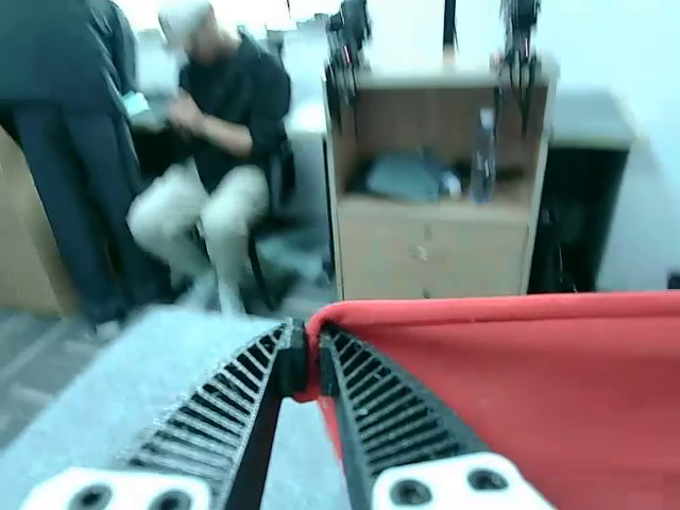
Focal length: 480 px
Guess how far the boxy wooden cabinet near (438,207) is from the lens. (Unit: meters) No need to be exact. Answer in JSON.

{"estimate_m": 1.2}

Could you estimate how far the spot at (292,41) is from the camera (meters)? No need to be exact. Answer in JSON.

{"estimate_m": 1.6}

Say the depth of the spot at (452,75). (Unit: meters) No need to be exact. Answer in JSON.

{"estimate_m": 1.0}

